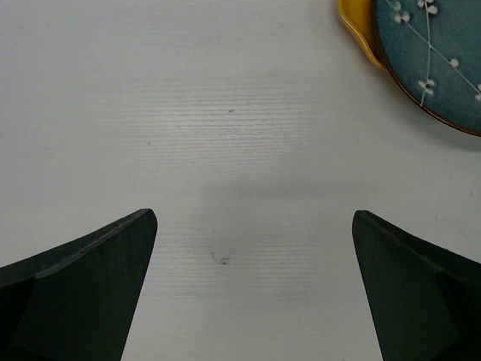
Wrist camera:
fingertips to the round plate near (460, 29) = 10 in
